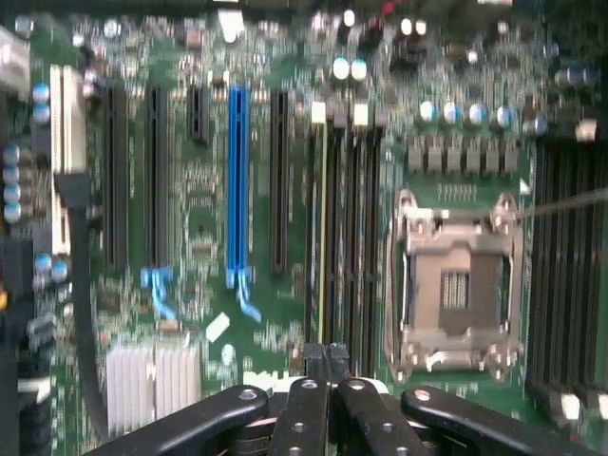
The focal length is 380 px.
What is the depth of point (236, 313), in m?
0.20
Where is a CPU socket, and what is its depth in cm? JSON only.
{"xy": [457, 286], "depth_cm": 20.0}
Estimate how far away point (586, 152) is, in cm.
20.0
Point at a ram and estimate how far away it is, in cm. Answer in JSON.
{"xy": [323, 237], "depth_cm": 19.4}
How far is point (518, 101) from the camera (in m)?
0.20
